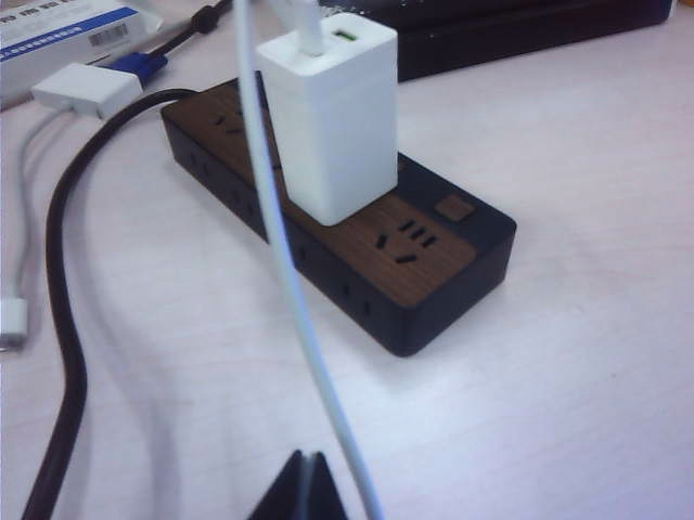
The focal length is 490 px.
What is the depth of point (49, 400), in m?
0.191
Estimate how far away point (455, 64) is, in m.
0.355
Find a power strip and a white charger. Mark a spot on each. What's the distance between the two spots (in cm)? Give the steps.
Power strip: at (420, 255), depth ≈ 19.4 cm
White charger: at (329, 76), depth ≈ 16.3 cm
Difference across the image ≈ 6.8 cm
Depth difference = 19.4 − 16.3 = 3.1 cm
Straight-line distance = √(difference across the image² + depth difference²) = √(6.8² + 3.1²) = 7.5 cm
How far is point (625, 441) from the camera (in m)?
0.174
